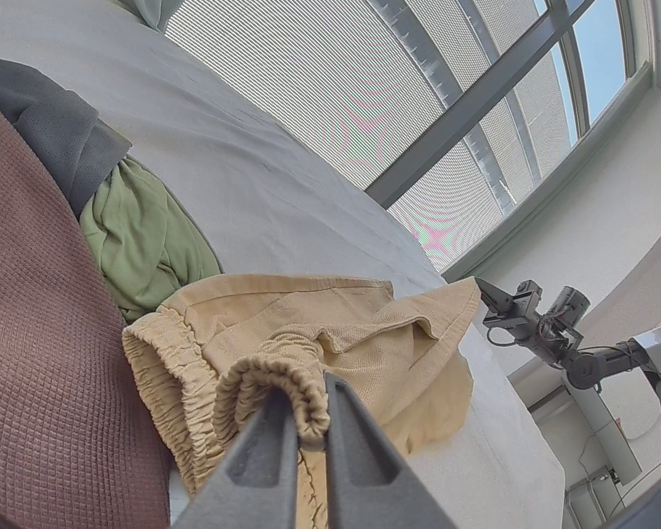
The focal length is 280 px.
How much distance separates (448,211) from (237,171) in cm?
163.7

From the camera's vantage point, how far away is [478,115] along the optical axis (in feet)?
4.108

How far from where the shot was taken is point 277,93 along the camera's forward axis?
39.31 inches

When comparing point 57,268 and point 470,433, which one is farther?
point 470,433

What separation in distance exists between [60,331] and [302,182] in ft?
1.948

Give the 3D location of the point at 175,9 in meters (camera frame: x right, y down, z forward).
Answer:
(-0.481, -0.800, 0.593)

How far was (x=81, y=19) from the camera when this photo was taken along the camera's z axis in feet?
0.856

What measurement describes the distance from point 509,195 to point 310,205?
192.6 cm

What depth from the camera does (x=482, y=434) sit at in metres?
0.438

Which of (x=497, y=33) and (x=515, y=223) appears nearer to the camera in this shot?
(x=497, y=33)

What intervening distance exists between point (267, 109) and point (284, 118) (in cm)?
8.8

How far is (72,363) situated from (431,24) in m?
1.530

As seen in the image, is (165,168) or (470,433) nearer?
(165,168)

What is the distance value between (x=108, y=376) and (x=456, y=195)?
6.128ft

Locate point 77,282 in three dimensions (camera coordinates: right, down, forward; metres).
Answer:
(-0.116, 0.012, 0.102)

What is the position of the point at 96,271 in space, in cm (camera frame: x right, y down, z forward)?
(-11.8, 0.6, 11.7)

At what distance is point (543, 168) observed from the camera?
5.861 feet

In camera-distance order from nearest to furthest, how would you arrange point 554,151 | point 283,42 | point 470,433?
point 470,433 → point 283,42 → point 554,151

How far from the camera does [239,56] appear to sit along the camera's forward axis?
83.6 centimetres

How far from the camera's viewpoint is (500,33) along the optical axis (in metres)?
1.084

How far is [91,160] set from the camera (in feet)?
0.427

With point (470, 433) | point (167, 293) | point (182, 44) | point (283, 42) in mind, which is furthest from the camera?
point (283, 42)

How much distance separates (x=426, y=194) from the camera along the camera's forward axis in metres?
1.587
